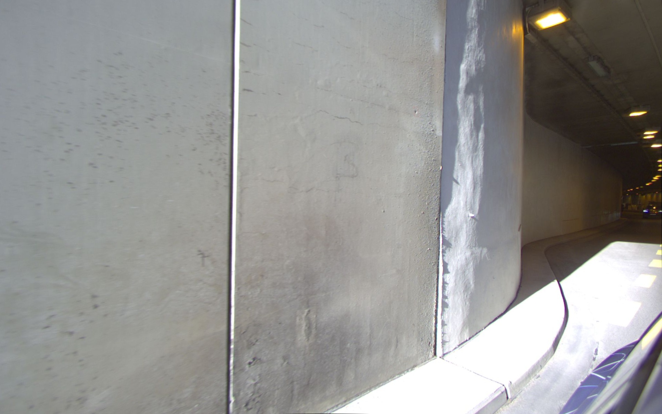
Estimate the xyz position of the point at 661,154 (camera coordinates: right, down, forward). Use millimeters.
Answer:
(21171, -2932, 21653)

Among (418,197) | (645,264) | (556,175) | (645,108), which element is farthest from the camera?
(556,175)

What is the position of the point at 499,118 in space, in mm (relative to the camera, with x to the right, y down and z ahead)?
(2048, -963, 4060)

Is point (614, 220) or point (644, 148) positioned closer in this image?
point (644, 148)

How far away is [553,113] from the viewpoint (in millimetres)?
11759

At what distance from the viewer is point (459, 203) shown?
3349 mm

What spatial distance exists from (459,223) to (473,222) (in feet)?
0.98

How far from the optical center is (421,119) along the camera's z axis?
2.87m

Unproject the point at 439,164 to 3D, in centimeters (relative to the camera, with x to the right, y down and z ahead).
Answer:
(101, -33, 305)

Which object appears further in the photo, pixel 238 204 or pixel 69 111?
pixel 238 204

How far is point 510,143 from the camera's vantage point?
14.7ft

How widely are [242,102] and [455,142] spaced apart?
219 centimetres

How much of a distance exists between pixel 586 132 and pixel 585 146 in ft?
13.1

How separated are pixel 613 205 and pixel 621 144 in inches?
450

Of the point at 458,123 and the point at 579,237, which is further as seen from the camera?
the point at 579,237

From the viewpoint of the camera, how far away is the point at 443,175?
3123 mm

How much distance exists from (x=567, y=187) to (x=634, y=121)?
12.0ft

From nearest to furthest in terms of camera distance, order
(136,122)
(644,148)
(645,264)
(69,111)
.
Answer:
(69,111) → (136,122) → (645,264) → (644,148)

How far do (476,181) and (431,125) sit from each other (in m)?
1.03

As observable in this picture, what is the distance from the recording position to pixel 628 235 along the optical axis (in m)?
15.8

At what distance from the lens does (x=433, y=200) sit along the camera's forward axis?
301 cm

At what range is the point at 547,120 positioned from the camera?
1287 cm

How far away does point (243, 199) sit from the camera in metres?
1.86
